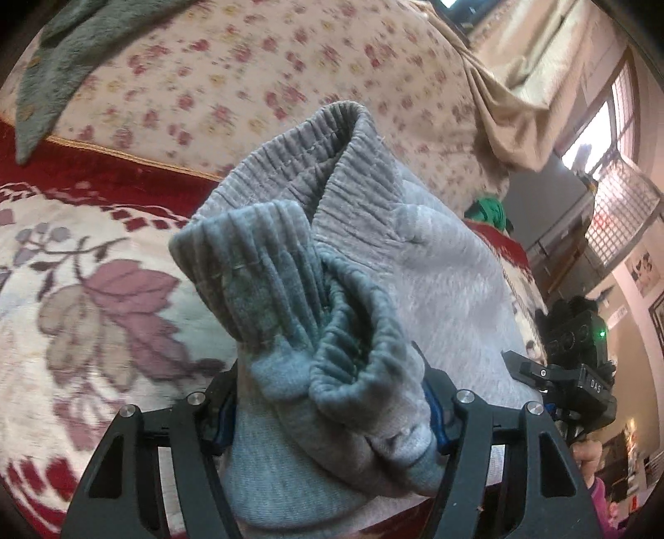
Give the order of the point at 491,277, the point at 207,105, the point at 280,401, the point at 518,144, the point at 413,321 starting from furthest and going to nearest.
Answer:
the point at 518,144, the point at 207,105, the point at 491,277, the point at 413,321, the point at 280,401

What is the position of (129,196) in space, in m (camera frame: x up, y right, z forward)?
(0.112, -0.273, 0.254)

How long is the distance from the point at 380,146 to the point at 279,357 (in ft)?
0.287

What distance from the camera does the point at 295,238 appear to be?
73mm

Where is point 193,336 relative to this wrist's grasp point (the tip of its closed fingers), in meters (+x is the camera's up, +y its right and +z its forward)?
(-0.013, -0.111, 0.052)

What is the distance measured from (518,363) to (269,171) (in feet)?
0.646

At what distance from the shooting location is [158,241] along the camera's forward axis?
22.9 centimetres

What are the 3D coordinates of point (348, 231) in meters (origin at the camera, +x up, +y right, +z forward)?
(0.017, 0.007, 0.091)

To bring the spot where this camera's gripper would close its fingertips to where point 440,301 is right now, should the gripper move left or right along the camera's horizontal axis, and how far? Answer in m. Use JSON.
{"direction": "right", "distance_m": 0.054}

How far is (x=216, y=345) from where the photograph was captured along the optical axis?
188 millimetres

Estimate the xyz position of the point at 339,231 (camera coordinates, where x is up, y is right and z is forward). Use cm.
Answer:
(1.7, 0.3, 9.0)

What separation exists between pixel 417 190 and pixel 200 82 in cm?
36.9

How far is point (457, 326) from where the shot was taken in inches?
4.57

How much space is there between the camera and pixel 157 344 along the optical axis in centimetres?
16.0

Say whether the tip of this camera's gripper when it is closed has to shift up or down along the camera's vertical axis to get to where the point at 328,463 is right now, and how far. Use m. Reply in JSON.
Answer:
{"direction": "down", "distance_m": 0.021}

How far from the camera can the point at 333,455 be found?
62 millimetres

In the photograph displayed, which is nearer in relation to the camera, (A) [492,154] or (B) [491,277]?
(B) [491,277]

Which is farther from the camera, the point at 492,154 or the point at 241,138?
the point at 492,154

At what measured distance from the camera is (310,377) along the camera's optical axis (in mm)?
67

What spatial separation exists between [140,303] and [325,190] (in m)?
0.188

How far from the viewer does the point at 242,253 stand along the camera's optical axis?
2.62 inches

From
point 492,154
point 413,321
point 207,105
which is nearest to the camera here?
point 413,321

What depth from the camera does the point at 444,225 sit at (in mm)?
105

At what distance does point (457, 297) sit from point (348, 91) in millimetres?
435

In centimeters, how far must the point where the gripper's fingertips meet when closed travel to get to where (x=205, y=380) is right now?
10.8

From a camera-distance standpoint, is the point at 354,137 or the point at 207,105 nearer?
the point at 354,137

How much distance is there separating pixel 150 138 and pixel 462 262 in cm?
40.6
